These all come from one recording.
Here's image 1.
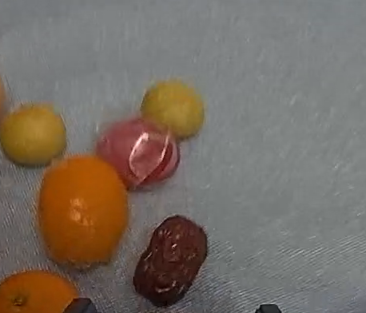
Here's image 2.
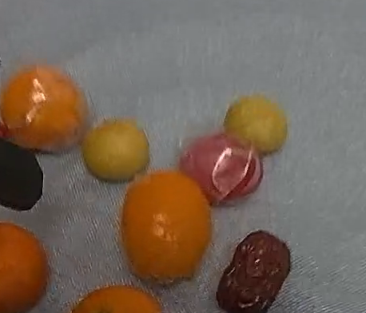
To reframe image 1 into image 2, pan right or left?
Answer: left
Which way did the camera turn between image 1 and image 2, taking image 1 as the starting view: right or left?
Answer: left
